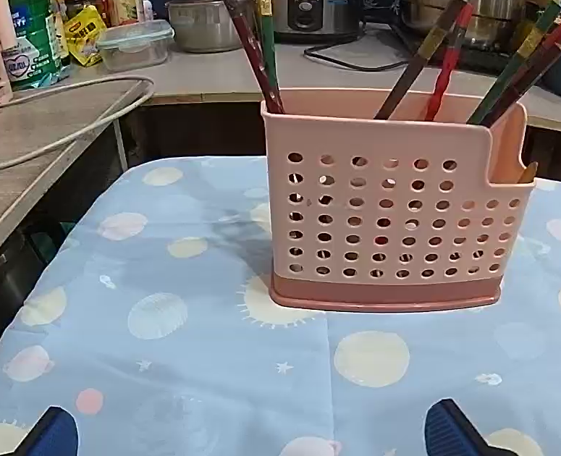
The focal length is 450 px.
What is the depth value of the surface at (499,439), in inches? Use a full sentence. The z-distance from the camera to the surface at (499,439) is 9 inches.
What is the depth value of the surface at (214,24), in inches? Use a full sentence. The z-distance from the camera to the surface at (214,24) is 32 inches.
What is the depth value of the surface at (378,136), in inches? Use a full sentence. The z-distance from the camera to the surface at (378,136) is 10 inches.
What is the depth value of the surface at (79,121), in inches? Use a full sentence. The z-distance from the camera to the surface at (79,121) is 19 inches.
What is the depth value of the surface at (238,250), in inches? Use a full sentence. The z-distance from the camera to the surface at (238,250) is 15 inches.
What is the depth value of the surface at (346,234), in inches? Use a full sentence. The z-distance from the camera to the surface at (346,234) is 11 inches.
